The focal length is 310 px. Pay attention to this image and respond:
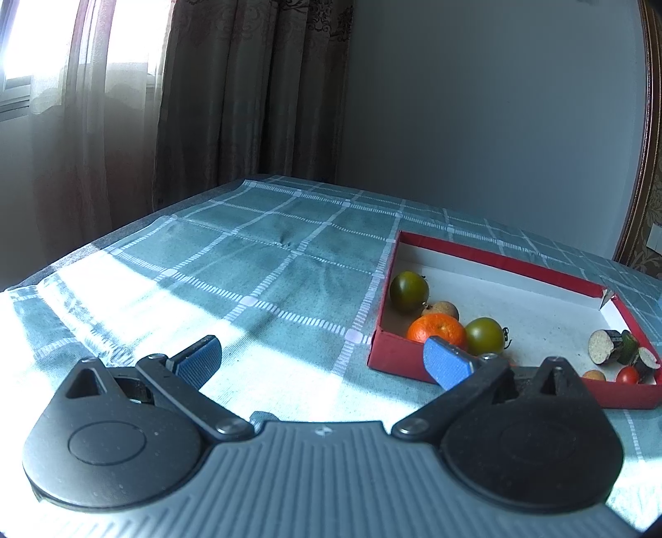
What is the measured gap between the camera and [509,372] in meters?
0.08

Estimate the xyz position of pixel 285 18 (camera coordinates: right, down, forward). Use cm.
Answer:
(-12.1, -77.2, 74.3)

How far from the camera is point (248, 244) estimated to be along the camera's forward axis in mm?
339

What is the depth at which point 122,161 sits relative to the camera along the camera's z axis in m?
0.60

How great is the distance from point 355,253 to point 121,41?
28.80 inches

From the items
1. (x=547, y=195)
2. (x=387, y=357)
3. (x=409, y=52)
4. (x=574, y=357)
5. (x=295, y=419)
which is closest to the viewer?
(x=295, y=419)

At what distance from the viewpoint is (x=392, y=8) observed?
0.94 m

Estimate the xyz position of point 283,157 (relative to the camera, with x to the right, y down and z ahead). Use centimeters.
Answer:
(-13.3, -35.1, 97.8)

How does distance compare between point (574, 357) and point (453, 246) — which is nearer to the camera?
point (574, 357)

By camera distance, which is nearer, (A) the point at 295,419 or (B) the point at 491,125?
(A) the point at 295,419

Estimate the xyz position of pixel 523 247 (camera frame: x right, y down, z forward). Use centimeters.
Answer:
(35.5, -2.8, 46.6)

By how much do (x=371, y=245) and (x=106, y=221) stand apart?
62.5 cm

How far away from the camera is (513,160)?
94.7cm

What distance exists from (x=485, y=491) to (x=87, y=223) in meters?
0.79

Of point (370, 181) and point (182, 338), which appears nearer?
point (182, 338)

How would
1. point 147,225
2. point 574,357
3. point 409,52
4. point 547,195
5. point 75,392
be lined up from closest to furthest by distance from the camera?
1. point 75,392
2. point 574,357
3. point 147,225
4. point 547,195
5. point 409,52

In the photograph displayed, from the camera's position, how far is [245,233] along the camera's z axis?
0.37 metres

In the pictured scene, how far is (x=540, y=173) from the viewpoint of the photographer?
2.966 feet

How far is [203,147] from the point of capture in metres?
0.77

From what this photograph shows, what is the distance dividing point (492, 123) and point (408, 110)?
1.121ft

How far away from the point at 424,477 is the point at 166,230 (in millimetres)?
385

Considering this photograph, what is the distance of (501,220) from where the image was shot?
105.4cm

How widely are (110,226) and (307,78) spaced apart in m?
0.85
